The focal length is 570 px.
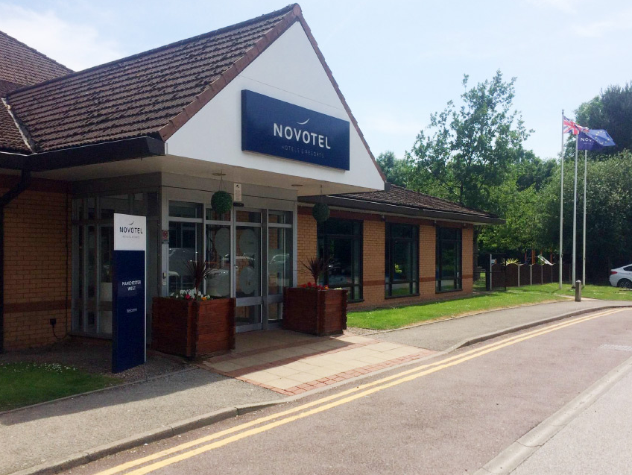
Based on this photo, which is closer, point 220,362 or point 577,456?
point 577,456

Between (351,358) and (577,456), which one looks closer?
(577,456)

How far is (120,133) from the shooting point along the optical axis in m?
8.36

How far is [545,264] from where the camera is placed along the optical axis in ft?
123

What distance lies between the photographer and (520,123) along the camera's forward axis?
36350 mm

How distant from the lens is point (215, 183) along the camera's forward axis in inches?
421

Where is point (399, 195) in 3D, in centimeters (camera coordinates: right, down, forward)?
(315, -157, 2132)

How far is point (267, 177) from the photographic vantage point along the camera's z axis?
10689mm

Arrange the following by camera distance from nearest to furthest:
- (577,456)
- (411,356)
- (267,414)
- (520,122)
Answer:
(577,456) → (267,414) → (411,356) → (520,122)

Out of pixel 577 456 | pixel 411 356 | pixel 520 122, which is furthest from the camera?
pixel 520 122

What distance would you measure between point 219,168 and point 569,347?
310 inches

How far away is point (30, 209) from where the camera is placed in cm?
999

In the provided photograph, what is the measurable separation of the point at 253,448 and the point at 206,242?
5.66m

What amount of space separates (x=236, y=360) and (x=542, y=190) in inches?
1541

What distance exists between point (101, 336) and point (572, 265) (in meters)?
31.3

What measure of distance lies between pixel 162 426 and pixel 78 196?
19.9ft

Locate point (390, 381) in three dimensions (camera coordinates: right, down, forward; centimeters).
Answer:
(111, 214, 847)

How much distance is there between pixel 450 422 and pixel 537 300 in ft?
55.6

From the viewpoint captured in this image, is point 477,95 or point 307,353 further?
point 477,95

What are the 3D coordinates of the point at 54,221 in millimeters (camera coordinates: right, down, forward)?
(-4843, -290, 10369)

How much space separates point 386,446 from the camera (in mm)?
5647

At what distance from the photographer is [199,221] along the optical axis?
10.5 metres

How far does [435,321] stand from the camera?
14.7 metres
